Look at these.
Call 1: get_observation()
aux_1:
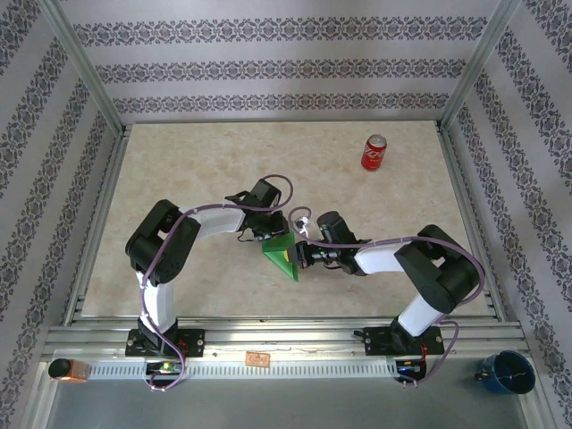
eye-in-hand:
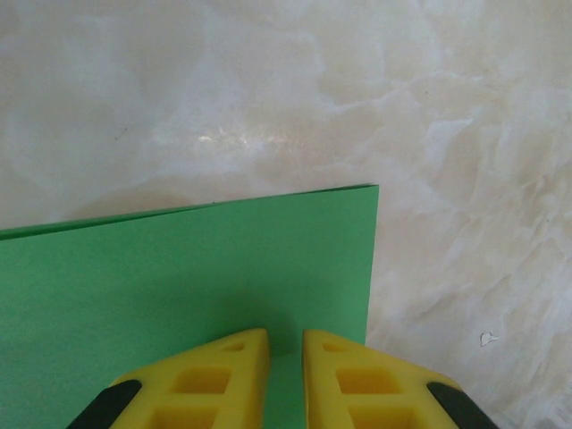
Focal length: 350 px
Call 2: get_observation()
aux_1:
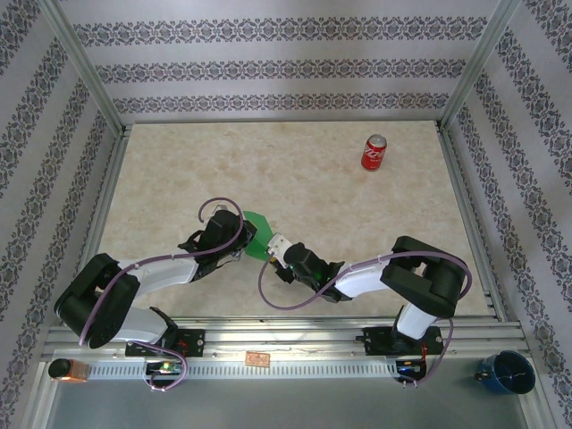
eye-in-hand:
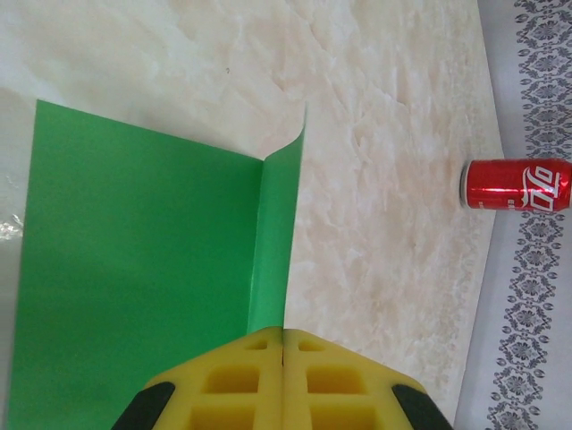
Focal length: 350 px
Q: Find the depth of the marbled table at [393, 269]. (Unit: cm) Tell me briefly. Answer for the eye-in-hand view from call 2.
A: Somewhere near 31.5 centimetres.
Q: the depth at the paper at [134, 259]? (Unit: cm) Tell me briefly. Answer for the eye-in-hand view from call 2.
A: About 12.7 centimetres.
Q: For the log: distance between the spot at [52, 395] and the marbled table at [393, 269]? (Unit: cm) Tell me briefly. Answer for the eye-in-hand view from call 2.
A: I get 26.9 centimetres.
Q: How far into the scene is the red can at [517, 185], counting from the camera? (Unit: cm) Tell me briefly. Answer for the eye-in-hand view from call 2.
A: 41.6 centimetres from the camera.
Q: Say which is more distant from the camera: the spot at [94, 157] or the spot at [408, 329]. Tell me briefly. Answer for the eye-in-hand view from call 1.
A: The spot at [408, 329] is farther.
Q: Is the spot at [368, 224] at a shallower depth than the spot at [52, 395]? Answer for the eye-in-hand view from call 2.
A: No.
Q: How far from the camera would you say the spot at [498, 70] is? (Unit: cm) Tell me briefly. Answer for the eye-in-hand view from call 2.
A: The spot at [498, 70] sits about 55.3 centimetres away.
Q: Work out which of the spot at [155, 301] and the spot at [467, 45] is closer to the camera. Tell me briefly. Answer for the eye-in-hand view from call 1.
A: It's the spot at [155, 301].
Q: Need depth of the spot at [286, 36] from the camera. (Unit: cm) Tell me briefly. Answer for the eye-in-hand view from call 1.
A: Approximately 7.4 centimetres.
